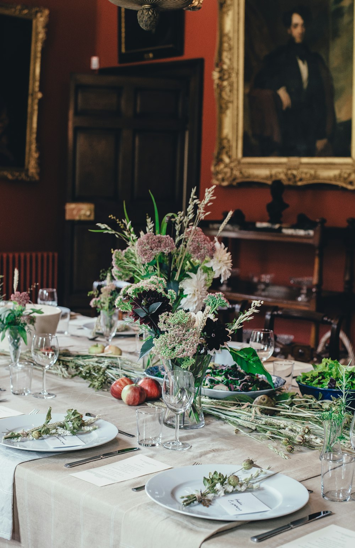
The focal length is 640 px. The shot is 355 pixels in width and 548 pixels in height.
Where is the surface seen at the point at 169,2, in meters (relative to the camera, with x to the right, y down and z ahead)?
(-0.03, -1.00, 2.38)

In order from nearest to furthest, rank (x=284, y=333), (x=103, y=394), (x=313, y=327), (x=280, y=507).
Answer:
(x=280, y=507) → (x=103, y=394) → (x=313, y=327) → (x=284, y=333)

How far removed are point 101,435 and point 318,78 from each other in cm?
352

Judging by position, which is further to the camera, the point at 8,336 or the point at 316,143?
the point at 316,143

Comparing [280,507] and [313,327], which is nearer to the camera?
[280,507]

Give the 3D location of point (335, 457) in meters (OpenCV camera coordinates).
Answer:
(0.30, 0.35, 1.22)

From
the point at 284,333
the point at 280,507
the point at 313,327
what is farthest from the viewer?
the point at 284,333

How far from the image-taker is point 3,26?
514 cm

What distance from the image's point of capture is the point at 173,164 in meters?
5.26

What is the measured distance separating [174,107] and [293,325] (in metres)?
1.96

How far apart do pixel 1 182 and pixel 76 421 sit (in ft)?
13.5

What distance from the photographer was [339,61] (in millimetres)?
4238

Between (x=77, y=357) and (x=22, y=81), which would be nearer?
(x=77, y=357)

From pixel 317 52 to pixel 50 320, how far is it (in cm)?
291

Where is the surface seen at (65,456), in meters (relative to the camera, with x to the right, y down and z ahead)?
(-0.24, 0.39, 1.39)

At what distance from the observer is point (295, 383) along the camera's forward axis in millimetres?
2164

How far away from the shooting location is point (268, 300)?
420 cm

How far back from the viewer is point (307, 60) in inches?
173

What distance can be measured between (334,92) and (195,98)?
1.25 meters

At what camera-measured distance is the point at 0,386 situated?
196 centimetres

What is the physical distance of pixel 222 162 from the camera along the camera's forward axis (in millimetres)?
4957

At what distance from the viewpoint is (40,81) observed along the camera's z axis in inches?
215

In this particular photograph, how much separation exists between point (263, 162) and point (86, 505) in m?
3.79
